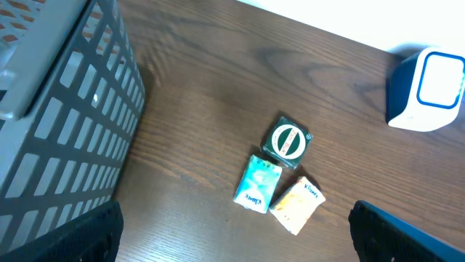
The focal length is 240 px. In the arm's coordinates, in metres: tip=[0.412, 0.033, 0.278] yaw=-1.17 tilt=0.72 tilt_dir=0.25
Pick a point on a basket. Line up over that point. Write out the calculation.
Basket: at (73, 89)
Spot straight below the gripper: (210, 198)
Gap right in the picture: about -0.105 m
Gap up in the picture: about 0.077 m
Picture right, in the arm's axes = (cos(yaw), sin(yaw)) = (cos(-1.17), sin(-1.17)) = (0.390, -0.921)
Picture up, in the arm's axes = (-sin(yaw), cos(yaw)) = (0.921, 0.390)
Move = gap right * picture right + gap up * picture up = -0.105 * (0.390, -0.921) + 0.077 * (0.921, 0.390) = (0.030, 0.127) m
Goal = tip + move = (0.412, 0.033) + (0.030, 0.127) = (0.442, 0.160) m
Length of the move = sqrt(0.030^2 + 0.127^2) = 0.130 m
Lined up before moving (within 0.02 m)? 0.130 >= 0.02, so no
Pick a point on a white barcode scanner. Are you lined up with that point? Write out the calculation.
White barcode scanner: at (425, 88)
Spot straight below the gripper: (210, 198)
Gap right in the picture: about 0.333 m
Gap up in the picture: about 0.171 m
Picture right, in the arm's axes = (cos(yaw), sin(yaw)) = (cos(-1.17), sin(-1.17)) = (0.390, -0.921)
Picture up, in the arm's axes = (-sin(yaw), cos(yaw)) = (0.921, 0.390)
Move = gap right * picture right + gap up * picture up = 0.333 * (0.390, -0.921) + 0.171 * (0.921, 0.390) = (0.287, -0.240) m
Goal = tip + move = (0.412, 0.033) + (0.287, -0.240) = (0.699, -0.207) m
Length of the move = sqrt(0.287^2 + (-0.240)^2) = 0.374 m
Lined up (within 0.02 m)? 0.374 >= 0.02, so no
